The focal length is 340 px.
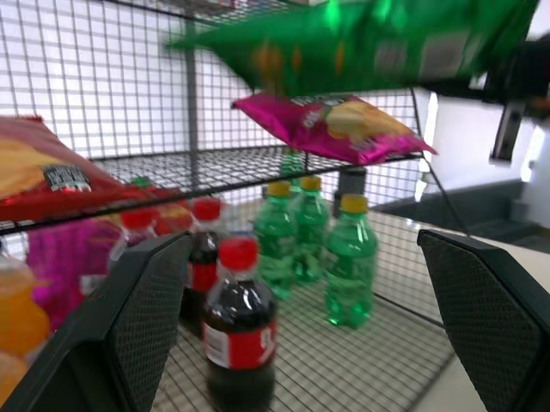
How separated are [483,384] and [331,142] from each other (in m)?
0.27

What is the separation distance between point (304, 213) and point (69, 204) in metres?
0.36

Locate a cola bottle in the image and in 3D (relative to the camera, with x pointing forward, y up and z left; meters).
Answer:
(241,336), at (0.251, -0.095, 0.024)

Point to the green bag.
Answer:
[369, 38]

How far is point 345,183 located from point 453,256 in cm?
68.4

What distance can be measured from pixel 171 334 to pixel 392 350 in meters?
0.35

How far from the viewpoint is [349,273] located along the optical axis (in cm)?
37.7

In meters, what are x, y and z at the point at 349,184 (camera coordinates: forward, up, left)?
(0.754, 0.053, -0.168)

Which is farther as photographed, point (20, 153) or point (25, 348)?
point (25, 348)

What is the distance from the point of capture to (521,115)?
194 mm

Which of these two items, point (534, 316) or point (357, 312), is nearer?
point (534, 316)

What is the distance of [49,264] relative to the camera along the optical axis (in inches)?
15.53

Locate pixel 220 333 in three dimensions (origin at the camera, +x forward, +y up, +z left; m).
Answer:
(0.252, -0.093, 0.040)

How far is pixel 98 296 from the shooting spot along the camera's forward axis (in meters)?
0.06

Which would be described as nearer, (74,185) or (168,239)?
(168,239)

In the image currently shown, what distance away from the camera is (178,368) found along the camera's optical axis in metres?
0.34

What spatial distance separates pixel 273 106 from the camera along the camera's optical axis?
1.205ft

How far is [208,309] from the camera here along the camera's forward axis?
10.18 inches

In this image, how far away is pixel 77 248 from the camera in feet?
1.34
